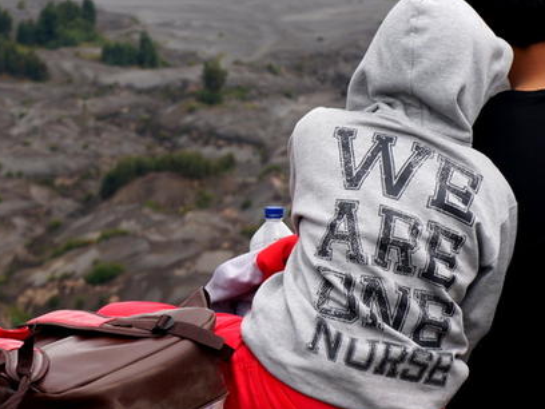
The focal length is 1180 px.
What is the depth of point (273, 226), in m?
3.65
